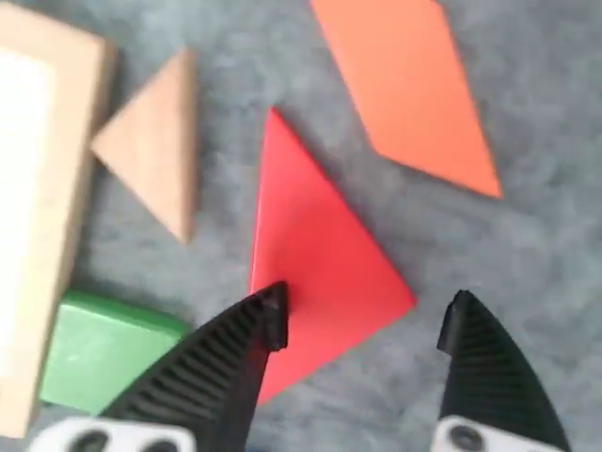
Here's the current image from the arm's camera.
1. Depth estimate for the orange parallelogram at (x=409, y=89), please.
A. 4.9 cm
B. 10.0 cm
B.
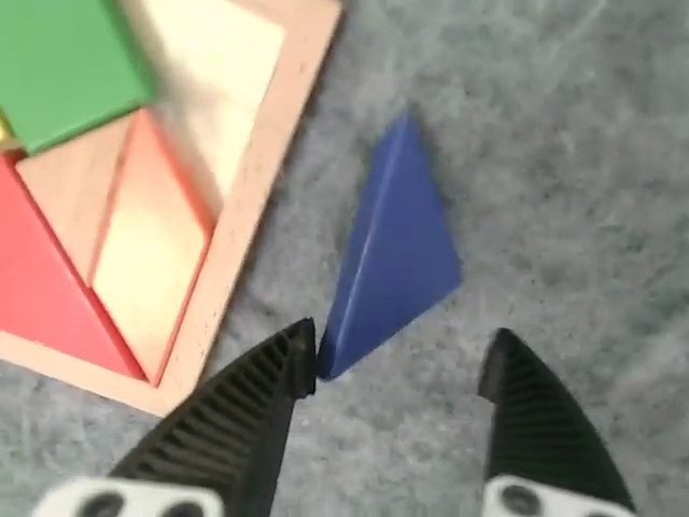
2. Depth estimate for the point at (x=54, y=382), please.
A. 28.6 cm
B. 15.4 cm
B.
